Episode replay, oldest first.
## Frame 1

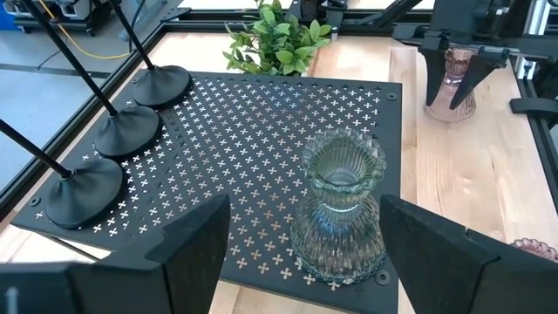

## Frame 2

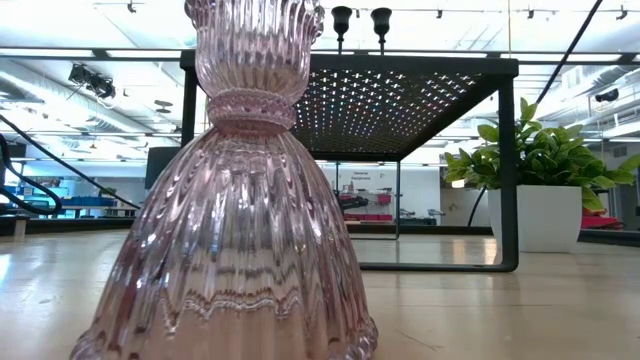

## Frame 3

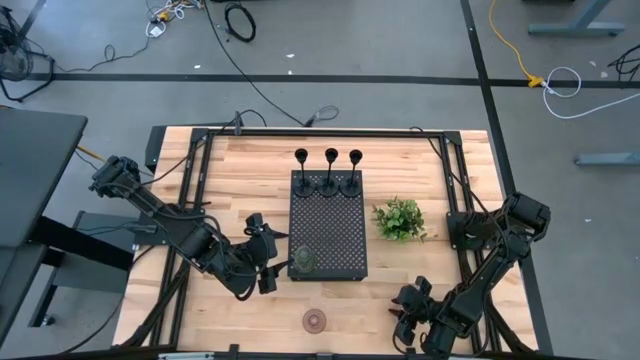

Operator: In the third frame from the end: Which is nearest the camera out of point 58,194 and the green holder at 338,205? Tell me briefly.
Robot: Should be the green holder at 338,205.
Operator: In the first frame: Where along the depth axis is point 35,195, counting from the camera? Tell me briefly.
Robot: Roughly 0.261 m from the viewpoint.
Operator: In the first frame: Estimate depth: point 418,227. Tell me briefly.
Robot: Maybe 0.080 m.
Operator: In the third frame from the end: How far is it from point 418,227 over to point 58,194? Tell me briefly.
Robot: 0.281 m
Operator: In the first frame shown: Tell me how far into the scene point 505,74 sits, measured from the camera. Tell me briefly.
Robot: It's 0.463 m away.
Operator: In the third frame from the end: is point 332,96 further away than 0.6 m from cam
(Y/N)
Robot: N
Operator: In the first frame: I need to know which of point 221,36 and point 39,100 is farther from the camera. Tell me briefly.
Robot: Point 39,100 is farther.
